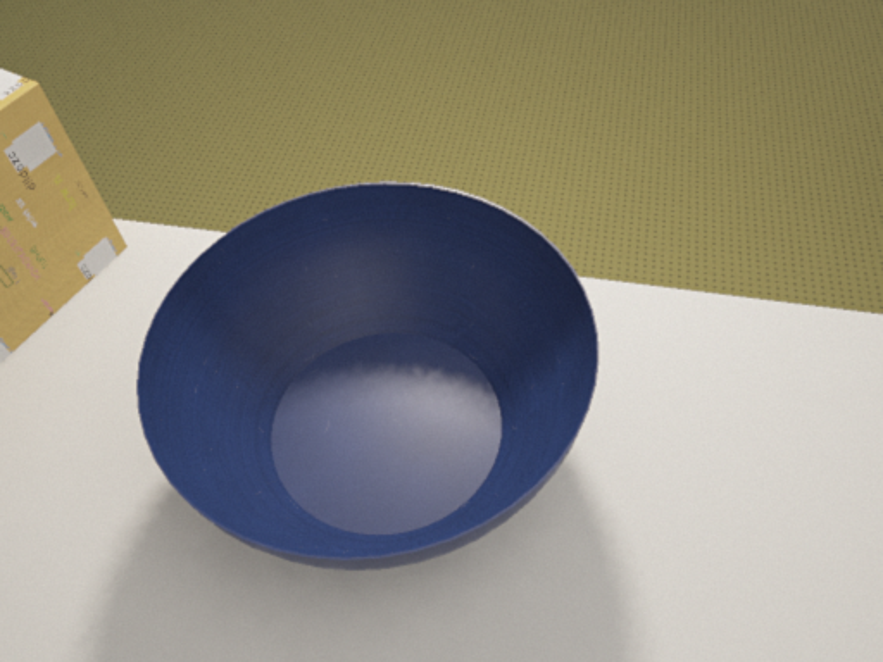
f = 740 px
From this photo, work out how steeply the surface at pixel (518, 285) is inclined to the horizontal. roughly 64 deg
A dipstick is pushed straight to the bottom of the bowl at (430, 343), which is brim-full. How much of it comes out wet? roughly 9.8 centimeters
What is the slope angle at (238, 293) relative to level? roughly 67 deg
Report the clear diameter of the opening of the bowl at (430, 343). roughly 25.4 centimeters
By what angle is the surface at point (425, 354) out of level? roughly 0 deg
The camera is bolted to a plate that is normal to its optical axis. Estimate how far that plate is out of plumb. roughly 53 deg
